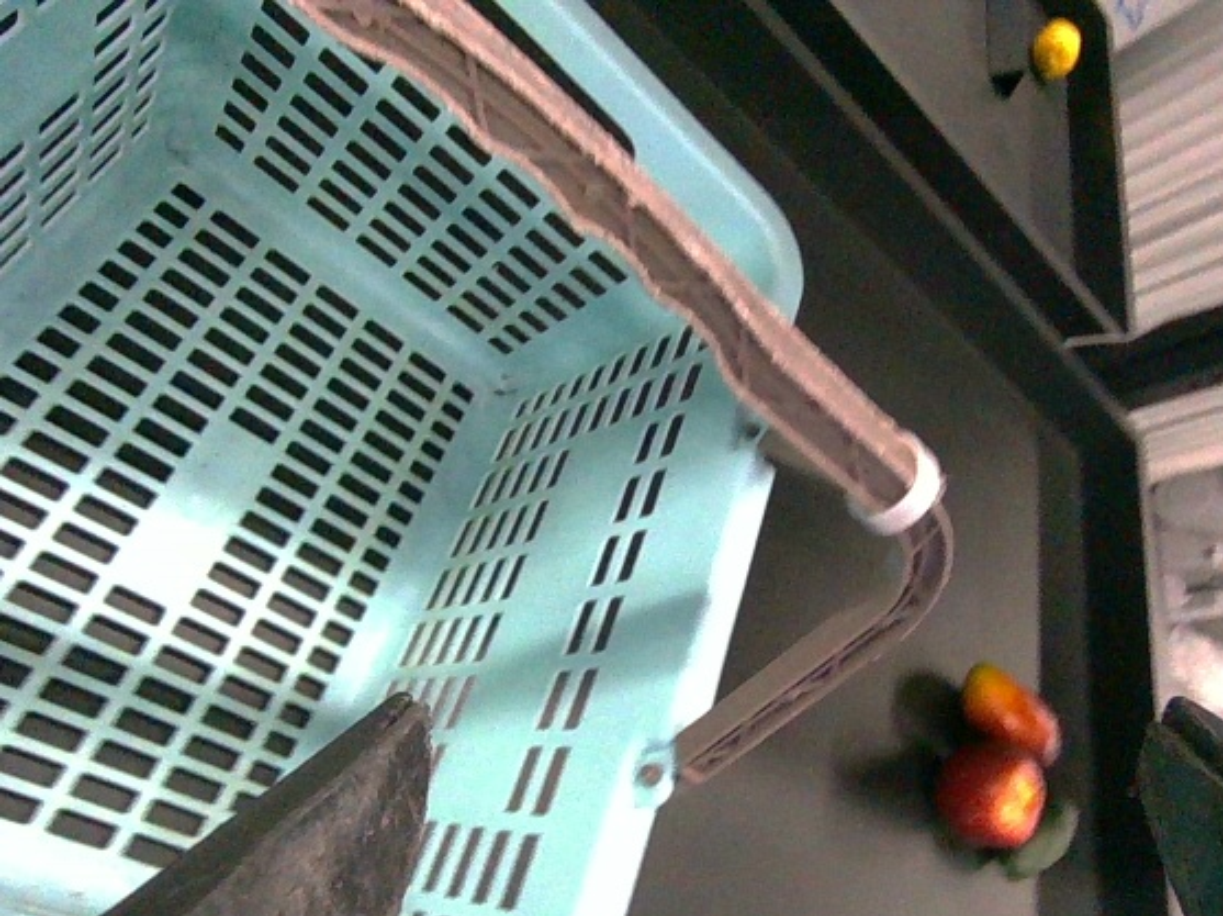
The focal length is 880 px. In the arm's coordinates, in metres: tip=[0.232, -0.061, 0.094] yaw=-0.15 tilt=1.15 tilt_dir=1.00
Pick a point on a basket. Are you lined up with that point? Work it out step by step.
Basket: pixel (358, 433)
Going straight down, the gripper lands at: (103, 881)
Error right in the image: about 0.048 m
Error up in the image: about 0.204 m
Image right, in the arm's axes = (cos(yaw), sin(yaw)) = (cos(-0.15), sin(-0.15)) = (0.989, -0.149)
Image up, in the arm's axes = (-sin(yaw), cos(yaw)) = (0.149, 0.989)
Move = error right * image right + error up * image up = 0.048 * (0.989, -0.149) + 0.204 * (0.149, 0.989) = (0.078, 0.195) m
Target = tip + move = (0.232, -0.061) + (0.078, 0.195) = (0.310, 0.134) m
Distance to move = sqrt(0.078^2 + 0.195^2) = 0.210 m
Lined up (within 0.02 m)? 0.210 >= 0.02, so no
